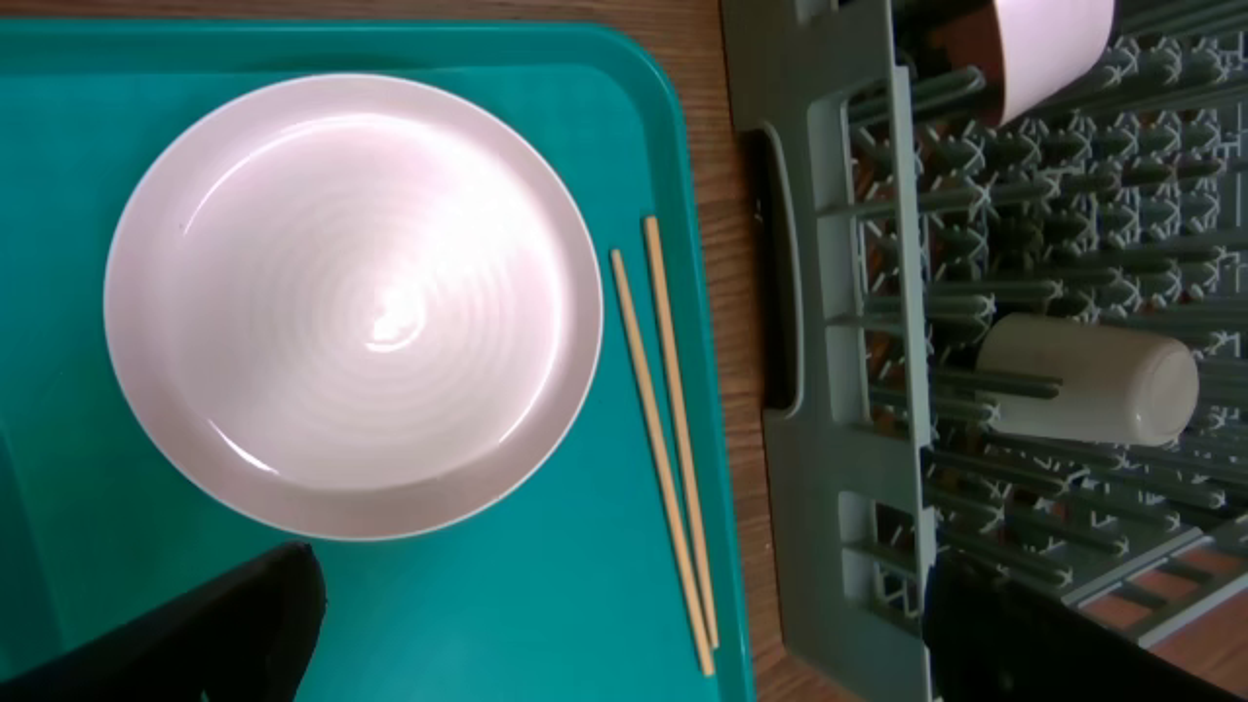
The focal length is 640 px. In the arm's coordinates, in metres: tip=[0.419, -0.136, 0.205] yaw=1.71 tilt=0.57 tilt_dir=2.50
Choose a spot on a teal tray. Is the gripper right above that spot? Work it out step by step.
Teal tray: at (488, 605)
Spot straight below the gripper: (432, 402)
Offset right in the image: about 0.026 m
Offset up in the image: about -0.099 m
Image right, in the arm's axes = (cos(yaw), sin(yaw)) = (cos(1.71), sin(1.71)) = (-0.139, 0.990)
Image up, in the arm's axes = (-sin(yaw), cos(yaw)) = (-0.990, -0.139)
Move = offset right * image right + offset up * image up = 0.026 * (-0.139, 0.990) + (-0.099) * (-0.990, -0.139) = (0.094, 0.040) m
Goal = tip + move = (0.419, -0.136) + (0.094, 0.040) = (0.513, -0.096) m
Distance to move = sqrt(0.094^2 + 0.040^2) = 0.102 m
Lined up (within 0.02 m)? 0.102 >= 0.02, so no
